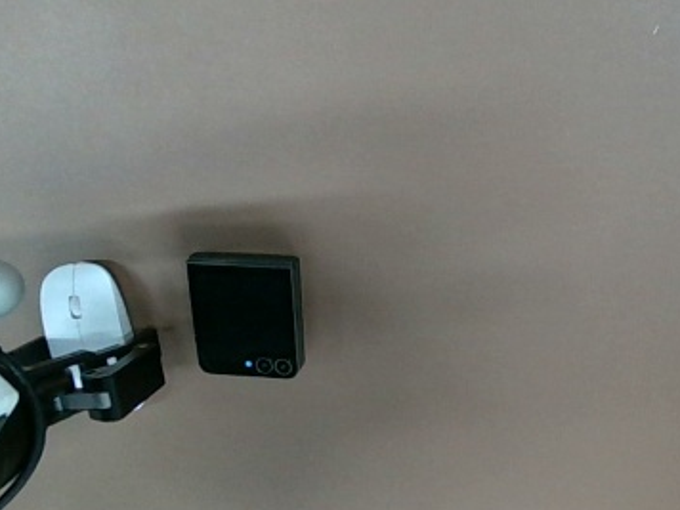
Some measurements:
If the phone @ (x=241, y=312) were moved slightly rightward in the frame, would it get farther from the mouse @ (x=81, y=302) in the image?

yes

If the gripper were lined up over the phone @ (x=241, y=312) but meant to reach the mouse @ (x=81, y=302), which way should it shift in the image, left or right?

left

